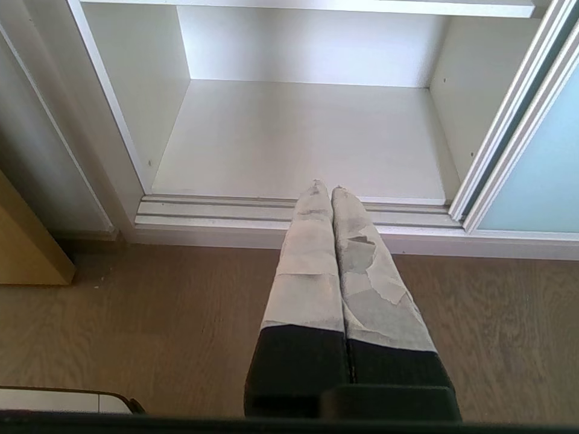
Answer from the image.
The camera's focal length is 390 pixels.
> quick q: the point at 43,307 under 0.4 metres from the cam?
No
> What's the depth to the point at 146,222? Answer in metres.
0.900
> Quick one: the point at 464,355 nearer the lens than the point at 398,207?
Yes
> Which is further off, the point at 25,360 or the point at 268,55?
point at 268,55
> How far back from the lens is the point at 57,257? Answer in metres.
0.804
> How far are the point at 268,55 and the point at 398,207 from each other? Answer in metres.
0.625
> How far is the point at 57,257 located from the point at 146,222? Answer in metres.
0.193
